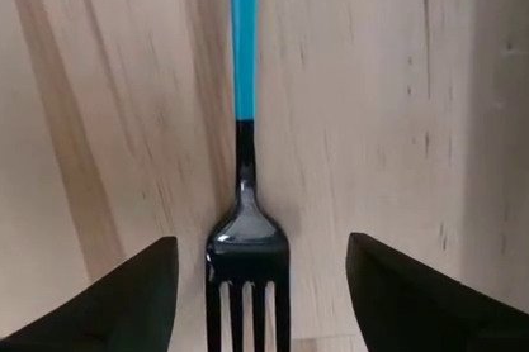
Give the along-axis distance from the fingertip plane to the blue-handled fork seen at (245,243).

10 mm

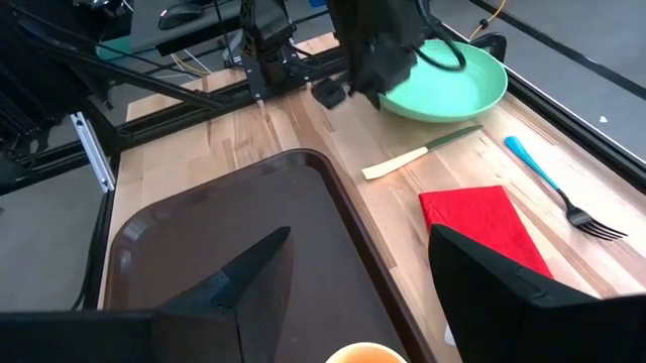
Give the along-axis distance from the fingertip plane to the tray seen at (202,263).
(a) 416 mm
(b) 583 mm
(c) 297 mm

(c) 297 mm

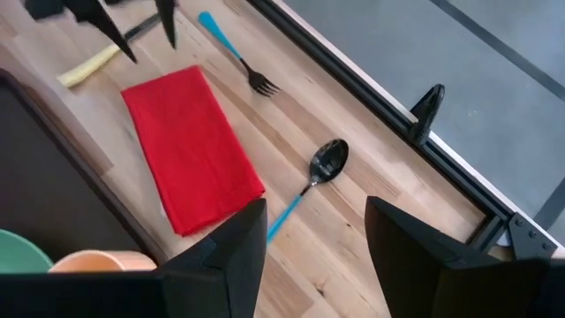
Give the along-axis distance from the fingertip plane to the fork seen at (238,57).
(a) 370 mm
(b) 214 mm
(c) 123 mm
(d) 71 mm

(a) 370 mm

